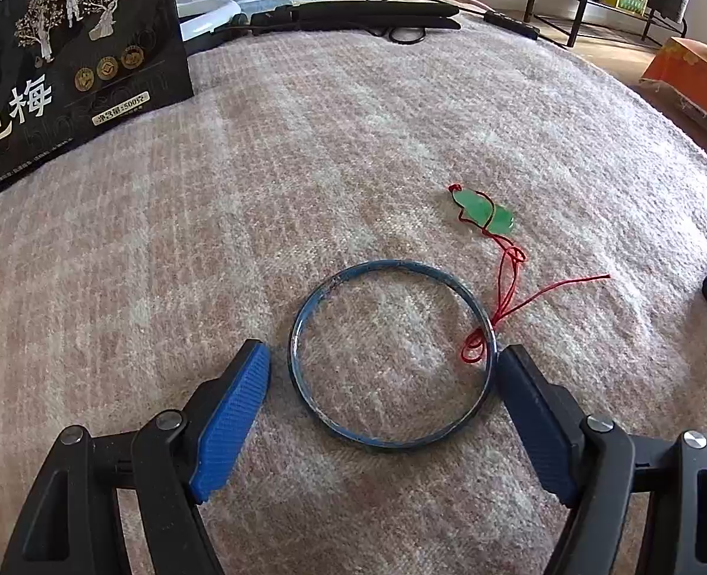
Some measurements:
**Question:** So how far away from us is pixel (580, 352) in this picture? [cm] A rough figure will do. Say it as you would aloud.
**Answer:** Twelve centimetres

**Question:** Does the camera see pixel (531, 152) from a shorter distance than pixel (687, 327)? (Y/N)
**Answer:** N

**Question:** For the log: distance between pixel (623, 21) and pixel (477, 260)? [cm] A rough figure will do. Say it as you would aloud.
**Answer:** Two hundred eighty-nine centimetres

